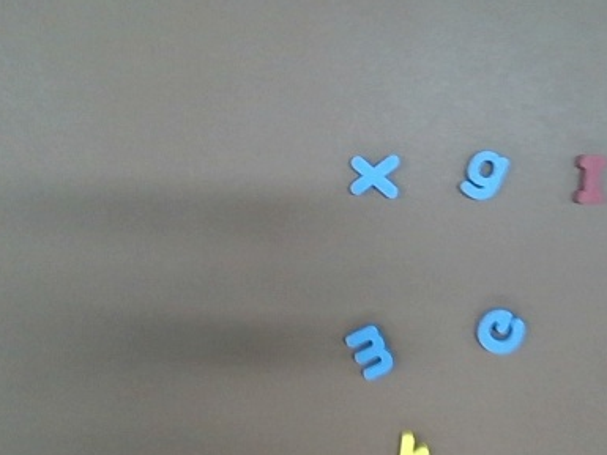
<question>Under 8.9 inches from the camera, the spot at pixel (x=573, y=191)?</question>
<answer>Nope.</answer>
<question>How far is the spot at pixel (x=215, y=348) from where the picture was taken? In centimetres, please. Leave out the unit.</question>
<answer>44.5</answer>
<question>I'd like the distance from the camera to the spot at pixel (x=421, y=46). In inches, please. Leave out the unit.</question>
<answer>16.0</answer>
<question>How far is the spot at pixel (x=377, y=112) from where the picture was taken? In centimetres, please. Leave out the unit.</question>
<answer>41.5</answer>
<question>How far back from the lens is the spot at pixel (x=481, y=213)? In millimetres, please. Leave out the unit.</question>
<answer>414</answer>
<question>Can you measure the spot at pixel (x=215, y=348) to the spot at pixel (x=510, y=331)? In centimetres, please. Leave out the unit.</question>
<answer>21.3</answer>
